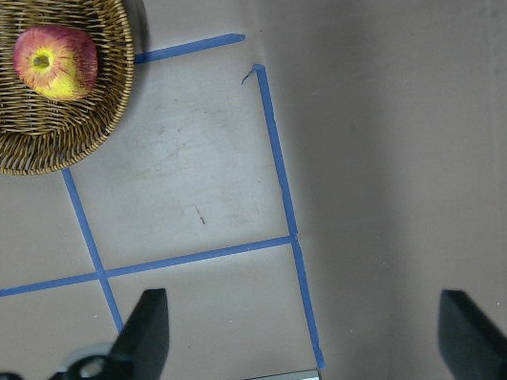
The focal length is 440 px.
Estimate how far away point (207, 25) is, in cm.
46.3
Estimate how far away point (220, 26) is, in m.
0.46
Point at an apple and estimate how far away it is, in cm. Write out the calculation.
Location: (54, 55)
Edges: (55, 25), (55, 99)
Size in pixels = 99 - 25 = 74 px
Physical size ≈ 7.0 cm
Depth = focal length * physical size / size in pixels = 440 * 7.0 / 74 = 41.6 cm
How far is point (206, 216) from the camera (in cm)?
52.3
